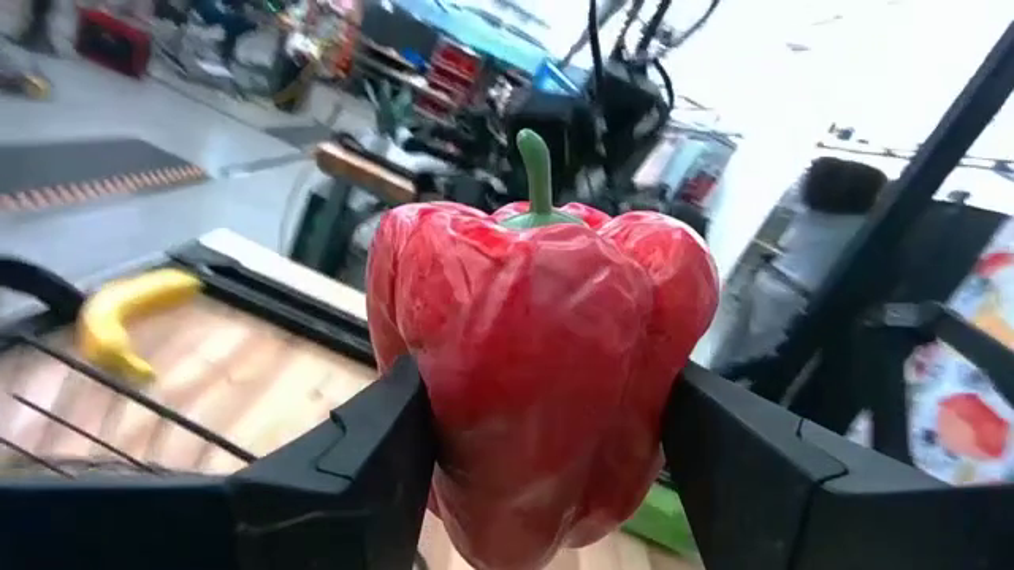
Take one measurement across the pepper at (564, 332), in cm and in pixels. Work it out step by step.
Real size ≈ 5.7 cm
Edges: (434, 411), (706, 247)
Size in pixels = sqrt((706 - 434)^2 + (411 - 247)^2) = 318 px
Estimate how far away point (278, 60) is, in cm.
527.3
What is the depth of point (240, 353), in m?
0.555
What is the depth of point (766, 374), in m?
0.631
